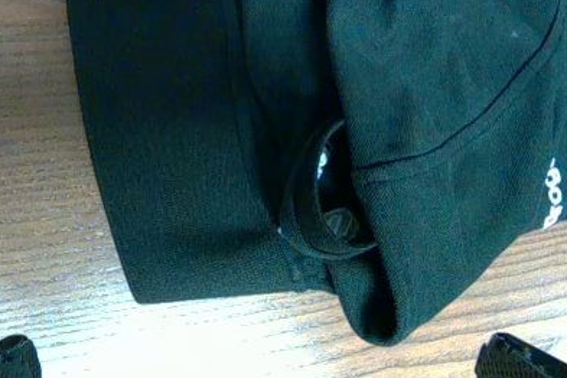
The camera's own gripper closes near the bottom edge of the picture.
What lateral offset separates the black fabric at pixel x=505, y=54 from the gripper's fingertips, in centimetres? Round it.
For the fingers to line up with the black fabric at pixel x=505, y=54, the hand should shift 12 centimetres to the right.

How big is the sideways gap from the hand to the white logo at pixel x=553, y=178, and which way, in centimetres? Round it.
To be in line with the white logo at pixel x=553, y=178, the fingertips should slide 14 centimetres to the right.

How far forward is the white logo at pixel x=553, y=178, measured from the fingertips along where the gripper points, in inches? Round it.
The along-axis distance from the fingertips to the white logo at pixel x=553, y=178 works out to 5 inches.

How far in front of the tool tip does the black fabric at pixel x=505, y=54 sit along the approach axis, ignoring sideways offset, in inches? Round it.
The forward distance from the fingertips along the tool axis to the black fabric at pixel x=505, y=54 is 6 inches.

